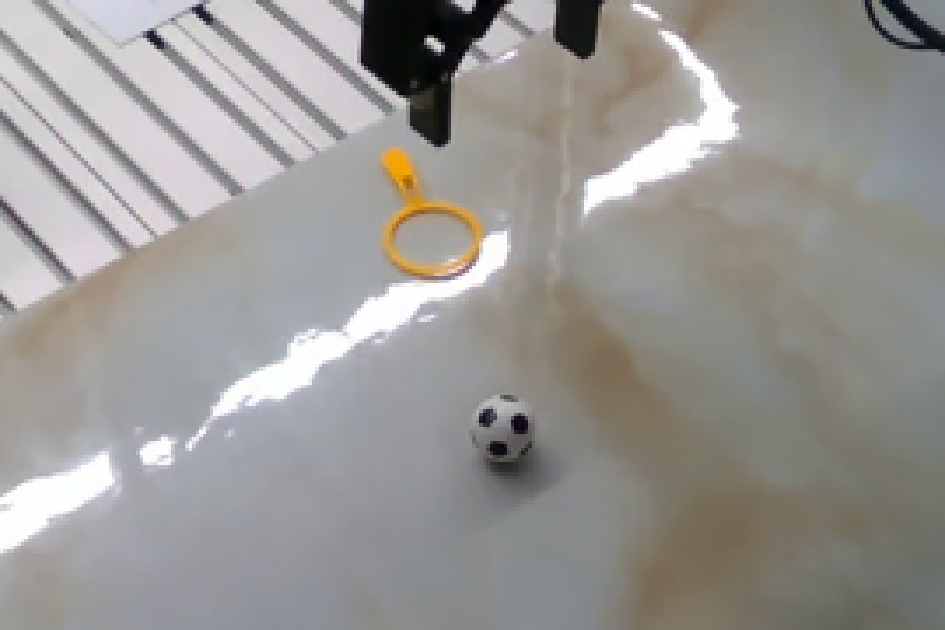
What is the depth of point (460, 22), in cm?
67.6
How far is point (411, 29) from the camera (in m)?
0.659
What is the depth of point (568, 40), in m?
0.766
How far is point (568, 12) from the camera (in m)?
0.755
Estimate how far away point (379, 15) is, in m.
0.664
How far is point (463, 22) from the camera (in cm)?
67.5
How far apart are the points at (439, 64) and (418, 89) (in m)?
0.018
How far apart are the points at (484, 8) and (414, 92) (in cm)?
5.0
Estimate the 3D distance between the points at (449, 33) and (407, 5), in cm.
3.4
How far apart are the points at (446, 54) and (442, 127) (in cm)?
4.2
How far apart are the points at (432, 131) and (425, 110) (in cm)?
1.5
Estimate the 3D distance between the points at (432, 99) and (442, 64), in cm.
2.4
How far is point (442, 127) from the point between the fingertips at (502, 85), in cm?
4.7
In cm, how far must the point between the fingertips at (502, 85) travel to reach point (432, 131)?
4.9
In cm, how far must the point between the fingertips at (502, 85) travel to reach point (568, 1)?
5.0
